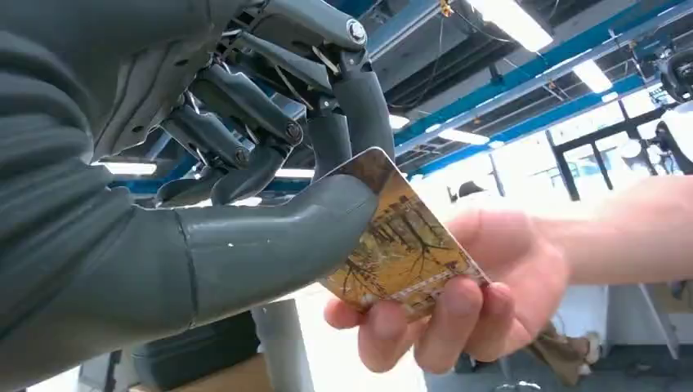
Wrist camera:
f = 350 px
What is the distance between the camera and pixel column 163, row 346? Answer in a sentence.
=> The estimated depth of pixel column 163, row 346 from the camera is 631 mm.
